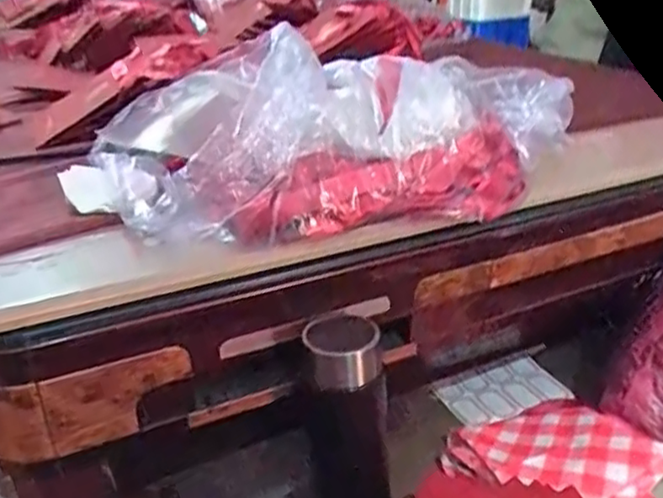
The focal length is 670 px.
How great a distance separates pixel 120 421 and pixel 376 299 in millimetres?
214

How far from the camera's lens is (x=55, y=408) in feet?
1.474

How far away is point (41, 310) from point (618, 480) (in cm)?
47.1

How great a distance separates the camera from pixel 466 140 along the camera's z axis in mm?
524

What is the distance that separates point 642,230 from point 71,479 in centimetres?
55.9

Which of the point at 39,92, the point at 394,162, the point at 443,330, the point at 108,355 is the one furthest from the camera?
the point at 39,92

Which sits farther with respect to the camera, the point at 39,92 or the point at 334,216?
the point at 39,92

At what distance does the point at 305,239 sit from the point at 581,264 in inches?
11.75

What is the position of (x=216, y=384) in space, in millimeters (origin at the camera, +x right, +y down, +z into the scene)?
(-87, 102, 504)

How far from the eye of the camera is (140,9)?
0.872 meters

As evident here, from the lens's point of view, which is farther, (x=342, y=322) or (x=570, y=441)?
(x=570, y=441)

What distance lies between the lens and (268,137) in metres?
0.464

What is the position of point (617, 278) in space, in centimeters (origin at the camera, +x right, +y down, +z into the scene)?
(29.2, 3.1, 68.1)

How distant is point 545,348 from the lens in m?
0.780

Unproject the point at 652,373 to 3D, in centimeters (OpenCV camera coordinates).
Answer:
(29.9, 11.6, 62.1)

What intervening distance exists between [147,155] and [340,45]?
0.352m

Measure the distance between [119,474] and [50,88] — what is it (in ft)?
1.618

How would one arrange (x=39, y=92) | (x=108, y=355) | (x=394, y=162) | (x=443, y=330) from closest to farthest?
(x=108, y=355) → (x=394, y=162) → (x=443, y=330) → (x=39, y=92)

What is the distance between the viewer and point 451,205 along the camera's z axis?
533 millimetres

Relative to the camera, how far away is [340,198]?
0.498 meters

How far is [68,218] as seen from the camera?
52.6 cm

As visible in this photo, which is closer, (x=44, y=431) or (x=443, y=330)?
(x=44, y=431)

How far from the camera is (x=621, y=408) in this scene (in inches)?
24.84
